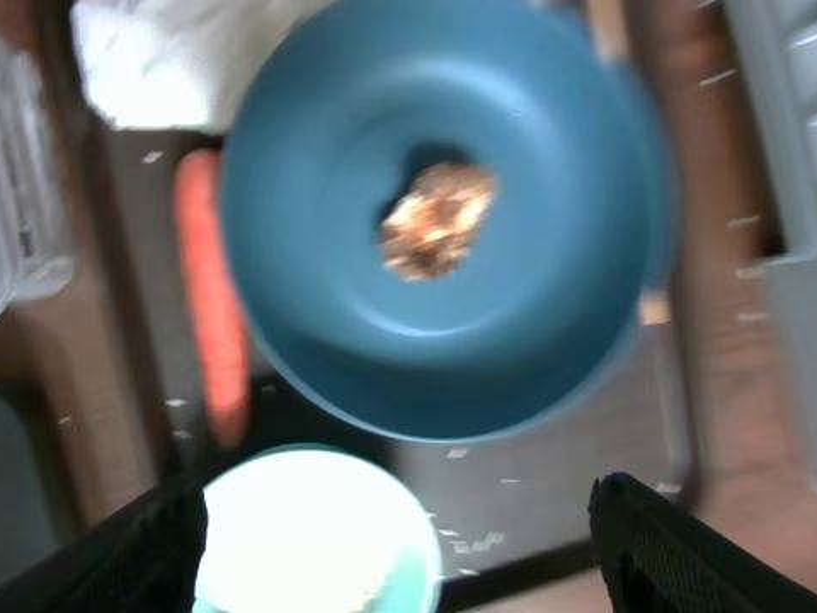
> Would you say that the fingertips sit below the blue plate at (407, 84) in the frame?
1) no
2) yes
2) yes
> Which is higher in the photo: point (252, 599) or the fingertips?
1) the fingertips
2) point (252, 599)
1) the fingertips
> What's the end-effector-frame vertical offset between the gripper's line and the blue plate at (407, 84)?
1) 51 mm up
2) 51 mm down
1) 51 mm up
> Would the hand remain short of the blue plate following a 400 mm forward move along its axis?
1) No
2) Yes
1) No
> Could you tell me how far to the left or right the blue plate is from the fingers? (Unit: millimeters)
3 mm right.
